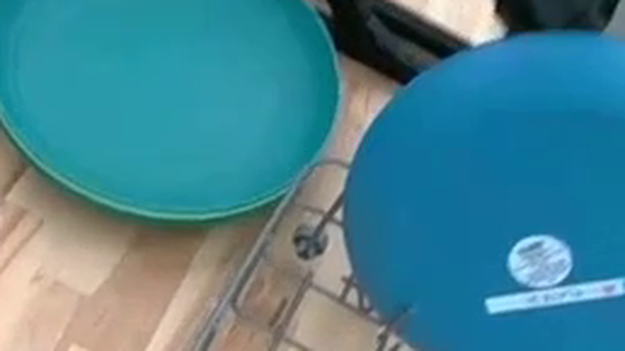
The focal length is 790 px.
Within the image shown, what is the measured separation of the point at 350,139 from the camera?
0.671 m

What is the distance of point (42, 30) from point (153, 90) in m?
0.084

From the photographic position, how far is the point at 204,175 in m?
0.581

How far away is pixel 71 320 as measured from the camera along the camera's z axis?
52.3 cm

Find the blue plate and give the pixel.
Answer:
(558, 240)

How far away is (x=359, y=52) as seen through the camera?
0.714 m

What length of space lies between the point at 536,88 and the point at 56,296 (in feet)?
1.104

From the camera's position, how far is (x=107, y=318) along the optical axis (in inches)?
20.92

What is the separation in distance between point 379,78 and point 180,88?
189 mm

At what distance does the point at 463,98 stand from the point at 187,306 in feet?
0.847

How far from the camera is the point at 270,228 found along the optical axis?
0.604m

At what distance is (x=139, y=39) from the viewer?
24.60 inches

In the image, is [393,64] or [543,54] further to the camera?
[393,64]

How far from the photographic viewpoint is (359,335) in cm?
57.3

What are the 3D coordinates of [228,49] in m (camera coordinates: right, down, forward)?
(-0.063, -0.096, 0.640)

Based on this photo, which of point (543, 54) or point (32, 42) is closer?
point (543, 54)

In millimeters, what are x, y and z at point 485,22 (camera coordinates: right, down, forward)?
(176, -152, 804)
